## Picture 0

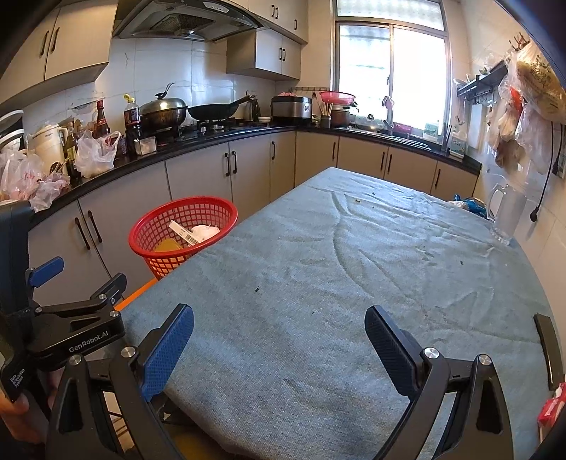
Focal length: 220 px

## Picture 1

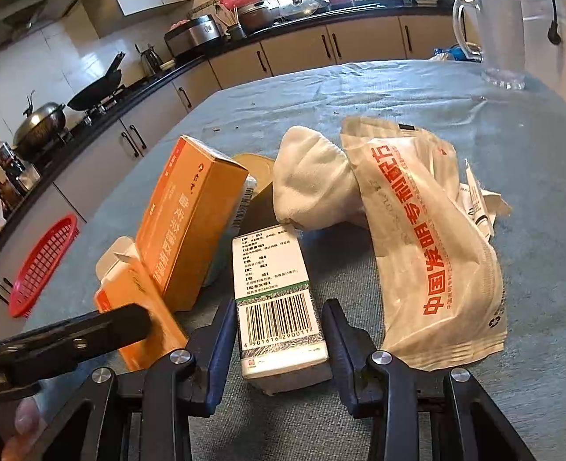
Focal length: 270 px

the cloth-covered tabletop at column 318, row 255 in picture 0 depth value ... 11.5 in
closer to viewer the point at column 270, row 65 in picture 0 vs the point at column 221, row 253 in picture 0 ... the point at column 221, row 253 in picture 0
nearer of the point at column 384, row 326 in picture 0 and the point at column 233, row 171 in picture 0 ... the point at column 384, row 326 in picture 0
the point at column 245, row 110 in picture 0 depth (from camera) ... 63.2 in
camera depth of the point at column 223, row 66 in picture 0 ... 49.3 in
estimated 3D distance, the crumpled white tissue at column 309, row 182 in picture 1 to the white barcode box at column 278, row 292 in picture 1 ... 2.1 in
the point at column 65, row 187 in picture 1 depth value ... 27.3 in
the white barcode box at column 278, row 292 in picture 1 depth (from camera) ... 4.5 in
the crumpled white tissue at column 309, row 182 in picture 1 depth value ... 5.1 in
